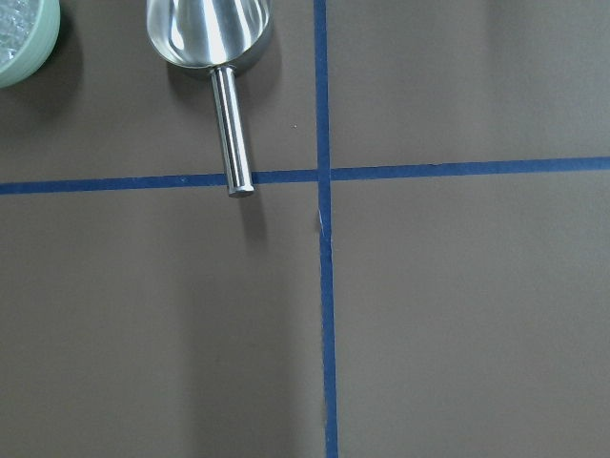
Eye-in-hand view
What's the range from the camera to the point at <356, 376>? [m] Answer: Estimated at 0.357m.
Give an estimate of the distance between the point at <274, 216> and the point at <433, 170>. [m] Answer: ~0.134m
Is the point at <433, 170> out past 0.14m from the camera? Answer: Yes.
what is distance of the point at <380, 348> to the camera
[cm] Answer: The point at <380, 348> sits about 35.6cm away.
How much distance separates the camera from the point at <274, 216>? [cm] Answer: Looks like 36.4cm.
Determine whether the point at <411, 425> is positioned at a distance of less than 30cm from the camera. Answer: No.
